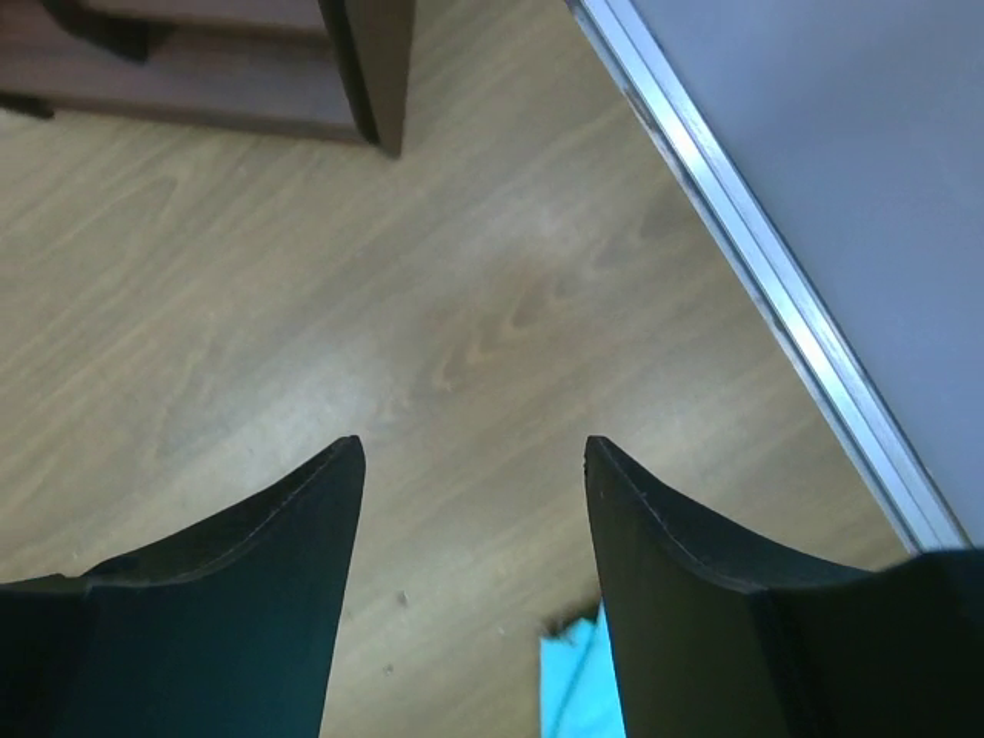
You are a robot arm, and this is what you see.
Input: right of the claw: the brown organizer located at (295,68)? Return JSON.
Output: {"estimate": false}
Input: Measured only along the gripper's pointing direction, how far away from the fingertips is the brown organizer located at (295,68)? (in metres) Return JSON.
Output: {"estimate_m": 0.179}
